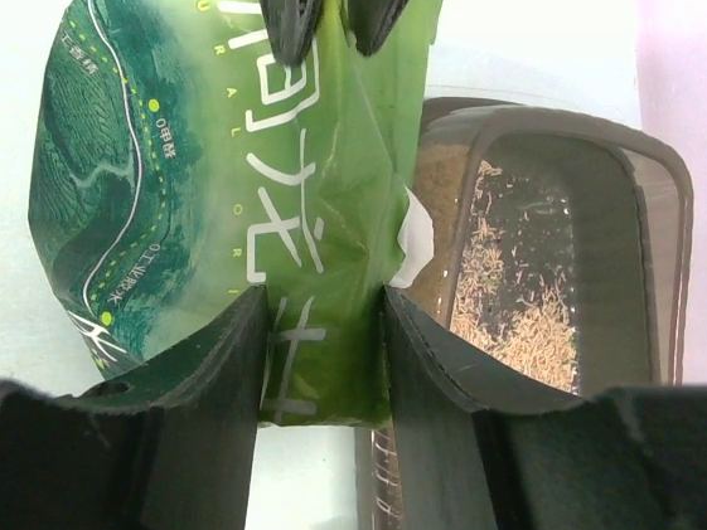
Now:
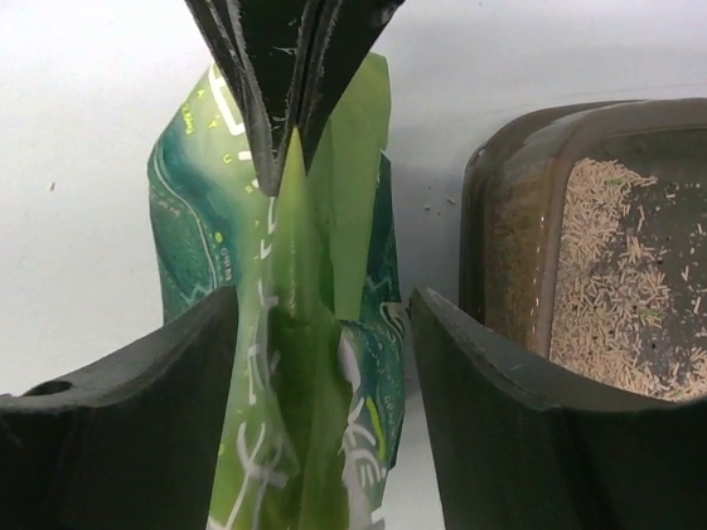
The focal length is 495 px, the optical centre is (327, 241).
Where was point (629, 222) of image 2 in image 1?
[481, 205]
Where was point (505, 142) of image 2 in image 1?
hidden
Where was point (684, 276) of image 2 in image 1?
[513, 253]
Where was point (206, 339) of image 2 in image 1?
on the gripper
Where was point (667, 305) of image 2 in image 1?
[501, 276]
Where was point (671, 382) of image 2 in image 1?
[498, 338]
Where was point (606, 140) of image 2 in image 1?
[503, 137]
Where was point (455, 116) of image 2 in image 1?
hidden
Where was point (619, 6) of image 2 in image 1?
[485, 14]
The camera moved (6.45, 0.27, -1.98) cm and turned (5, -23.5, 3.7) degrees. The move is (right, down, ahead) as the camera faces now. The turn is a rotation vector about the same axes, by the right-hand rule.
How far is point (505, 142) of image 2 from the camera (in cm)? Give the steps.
Same point in image 1: hidden, so can't triangulate
Estimated depth ≈ 28.8 cm
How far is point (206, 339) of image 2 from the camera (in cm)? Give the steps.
Same point in image 1: it moves with the camera, so can't triangulate
Estimated depth ≈ 11.1 cm
